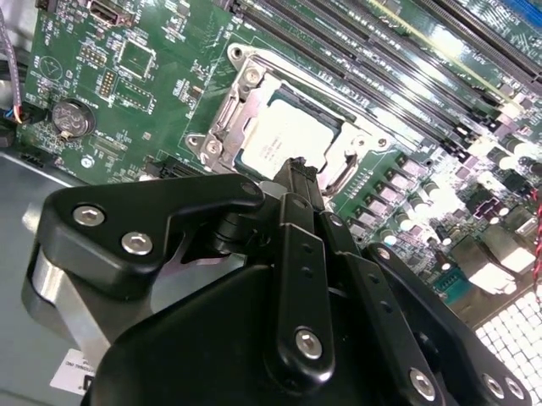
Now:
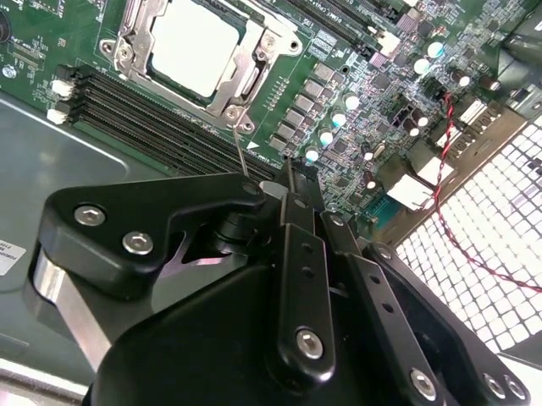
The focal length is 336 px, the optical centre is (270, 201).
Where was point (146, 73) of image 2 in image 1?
[234, 166]
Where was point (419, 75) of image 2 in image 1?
[500, 168]
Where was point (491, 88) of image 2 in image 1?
out of view
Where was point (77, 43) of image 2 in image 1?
[162, 137]
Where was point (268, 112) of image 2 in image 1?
[348, 200]
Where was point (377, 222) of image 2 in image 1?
[446, 298]
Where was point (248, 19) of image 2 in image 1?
[343, 121]
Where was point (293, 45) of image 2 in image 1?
[381, 141]
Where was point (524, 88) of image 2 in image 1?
out of view
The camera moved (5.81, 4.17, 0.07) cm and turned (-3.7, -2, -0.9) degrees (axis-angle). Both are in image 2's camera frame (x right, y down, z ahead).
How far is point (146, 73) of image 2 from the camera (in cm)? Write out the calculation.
Same point in image 1: (234, 166)
Lens distortion: small
Corrected for the turn = (234, 166) rotated by (3.7, 2, 0.9) degrees = (246, 144)
Disparity in x = 246 - 146 = 100 px
Pixels from centre = 246 - 270 = -24 px
Depth = (focal length · move right - pixels from centre · move ahead) / disparity = (336 · 5.81 - (-24) · 0.07) / 100 = (1952.16 - (-1.68)) / 100 = 1953.84 / 100 = 19.5 cm
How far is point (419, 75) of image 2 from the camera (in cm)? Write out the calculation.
Same point in image 1: (500, 168)
Lens distortion: small
Corrected for the turn = (500, 168) rotated by (3.7, 2, 0.9) degrees = (520, 149)
Disparity in x = 520 - 419 = 101 px
Pixels from centre = 520 - 270 = 250 px
Depth = (focal length · move right - pixels from centre · move ahead) / disparity = (336 · 5.81 - 250 · 0.07) / 101 = (1952.16 - 17.5) / 101 = 1934.66 / 101 = 19.2 cm
